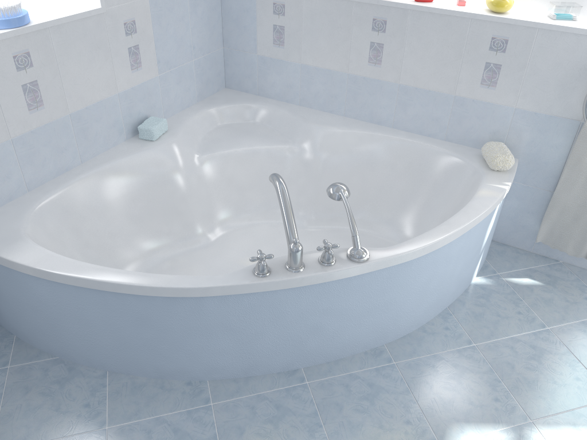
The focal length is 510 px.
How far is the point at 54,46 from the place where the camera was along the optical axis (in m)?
1.80

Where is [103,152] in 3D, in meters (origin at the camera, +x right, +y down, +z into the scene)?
(-0.81, -0.29, 2.16)

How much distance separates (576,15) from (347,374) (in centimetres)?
160

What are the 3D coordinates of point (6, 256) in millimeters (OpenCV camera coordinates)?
(-896, 115, 1587)

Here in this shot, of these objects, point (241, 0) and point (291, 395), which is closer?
point (291, 395)

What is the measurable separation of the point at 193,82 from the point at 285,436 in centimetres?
173

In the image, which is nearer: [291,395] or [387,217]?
[291,395]

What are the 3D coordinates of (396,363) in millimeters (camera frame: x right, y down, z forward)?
(376, 522, 1846)

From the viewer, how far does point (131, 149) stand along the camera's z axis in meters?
2.19

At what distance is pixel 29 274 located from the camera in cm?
158

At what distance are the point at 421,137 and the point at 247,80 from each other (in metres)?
0.98

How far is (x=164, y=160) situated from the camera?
2225mm

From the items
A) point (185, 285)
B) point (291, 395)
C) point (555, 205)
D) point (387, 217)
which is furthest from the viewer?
point (387, 217)

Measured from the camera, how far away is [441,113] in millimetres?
2276

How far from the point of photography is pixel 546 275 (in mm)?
2265

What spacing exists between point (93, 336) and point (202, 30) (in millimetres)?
1549

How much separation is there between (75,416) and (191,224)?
37.3 inches

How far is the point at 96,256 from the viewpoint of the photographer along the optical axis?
203 cm

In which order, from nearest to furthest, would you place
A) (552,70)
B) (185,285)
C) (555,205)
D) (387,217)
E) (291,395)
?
1. (185,285)
2. (291,395)
3. (552,70)
4. (555,205)
5. (387,217)

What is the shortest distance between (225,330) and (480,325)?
1.03 meters

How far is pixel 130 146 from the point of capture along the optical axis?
2206 mm

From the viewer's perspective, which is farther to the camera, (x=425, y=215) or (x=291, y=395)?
(x=425, y=215)

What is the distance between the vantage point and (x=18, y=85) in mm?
1728
